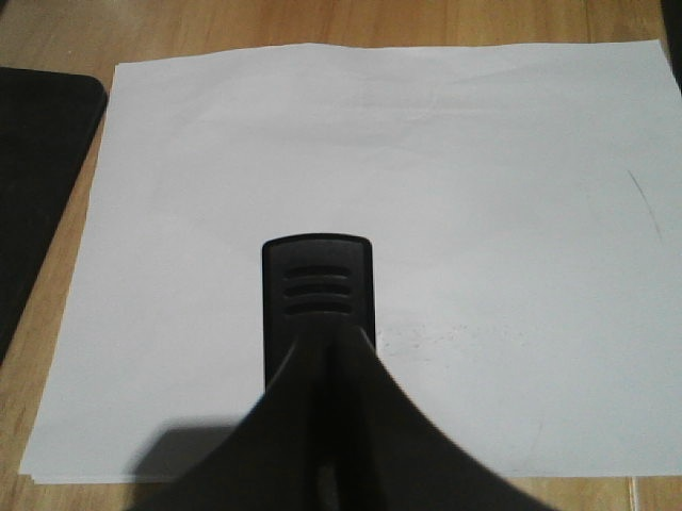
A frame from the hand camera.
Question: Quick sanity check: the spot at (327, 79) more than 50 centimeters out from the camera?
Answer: no

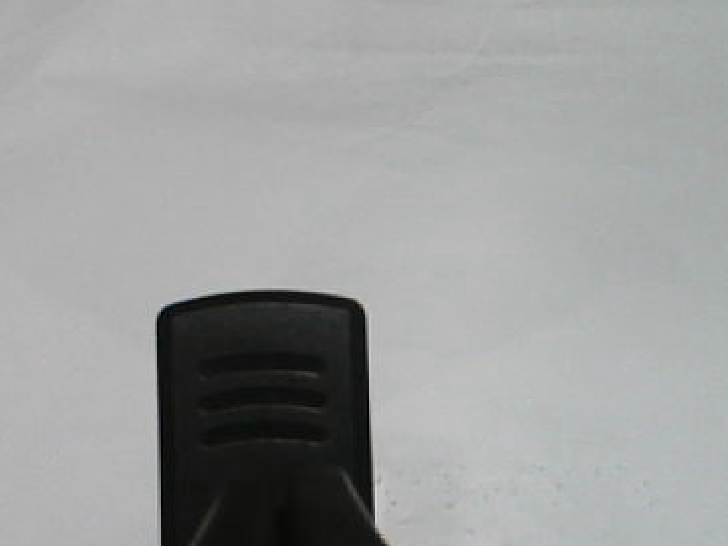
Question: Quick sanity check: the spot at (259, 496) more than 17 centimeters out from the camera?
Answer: no

